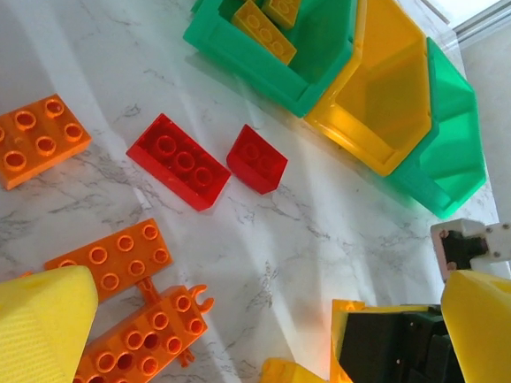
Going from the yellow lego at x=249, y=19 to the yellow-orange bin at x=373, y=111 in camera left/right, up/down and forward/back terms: 14.2 centimeters to the right, 6.2 centimeters down and 10.0 centimeters forward.
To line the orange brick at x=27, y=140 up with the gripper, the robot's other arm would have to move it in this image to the right.
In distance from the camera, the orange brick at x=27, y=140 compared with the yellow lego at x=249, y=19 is closer.
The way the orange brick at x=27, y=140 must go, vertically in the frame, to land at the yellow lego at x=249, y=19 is up.
